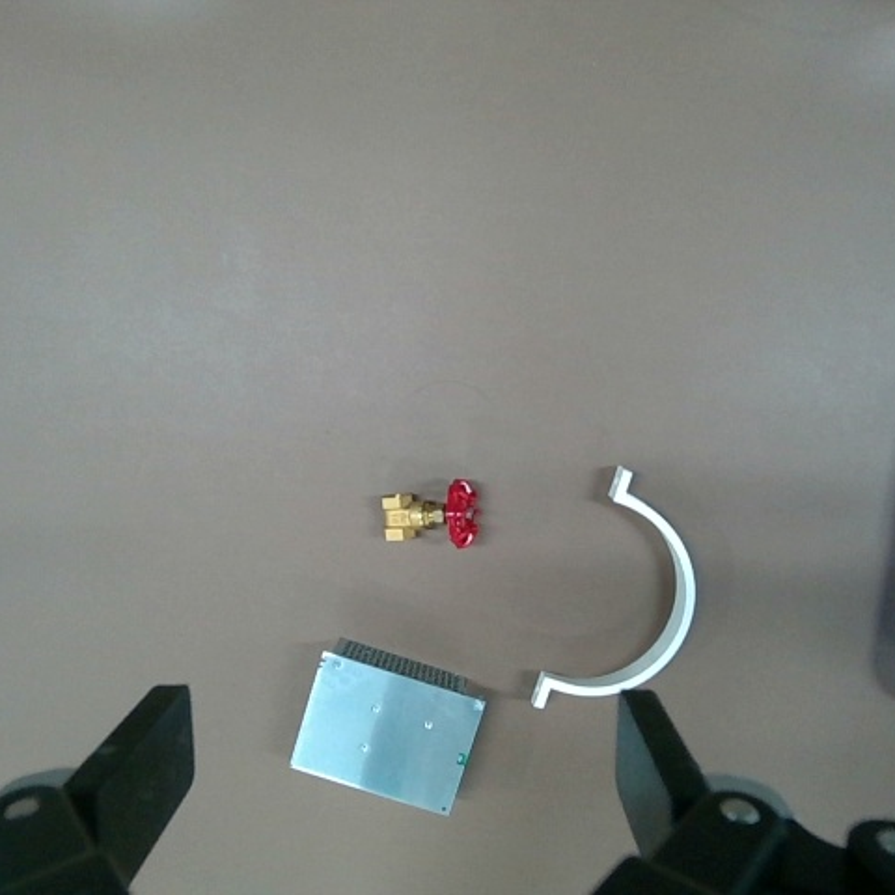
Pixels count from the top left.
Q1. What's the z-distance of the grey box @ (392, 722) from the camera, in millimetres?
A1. Relative to the camera, the grey box @ (392, 722) sits at a depth of 551 mm.

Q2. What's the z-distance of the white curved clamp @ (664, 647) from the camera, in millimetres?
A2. Relative to the camera, the white curved clamp @ (664, 647) sits at a depth of 556 mm.

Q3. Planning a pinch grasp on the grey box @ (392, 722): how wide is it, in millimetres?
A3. Side to side, the width of the grey box @ (392, 722) is about 130 mm.

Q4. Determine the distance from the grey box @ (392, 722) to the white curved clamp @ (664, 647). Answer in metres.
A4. In the real scene, the grey box @ (392, 722) and the white curved clamp @ (664, 647) are separated by 0.217 m, point to point.

